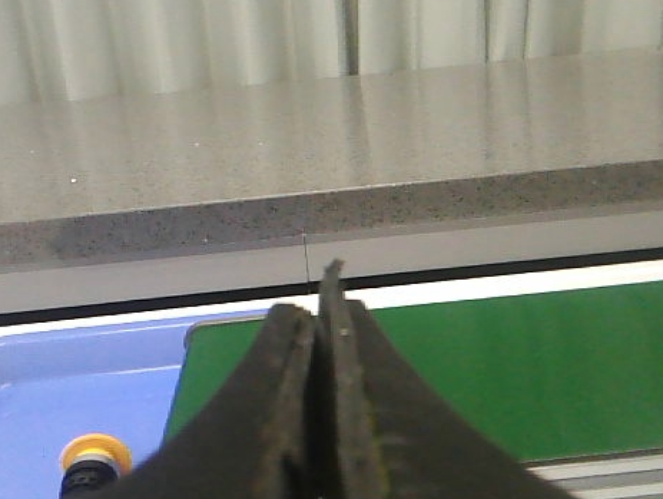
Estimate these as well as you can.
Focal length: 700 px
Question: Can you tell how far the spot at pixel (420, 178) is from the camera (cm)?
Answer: 60.7 cm

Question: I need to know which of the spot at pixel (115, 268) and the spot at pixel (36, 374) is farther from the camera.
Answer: the spot at pixel (115, 268)

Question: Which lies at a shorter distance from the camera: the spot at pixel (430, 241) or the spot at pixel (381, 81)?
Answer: the spot at pixel (430, 241)

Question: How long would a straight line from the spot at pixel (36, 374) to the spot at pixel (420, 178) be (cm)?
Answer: 34.2 cm

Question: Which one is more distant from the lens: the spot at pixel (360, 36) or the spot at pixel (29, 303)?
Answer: the spot at pixel (360, 36)

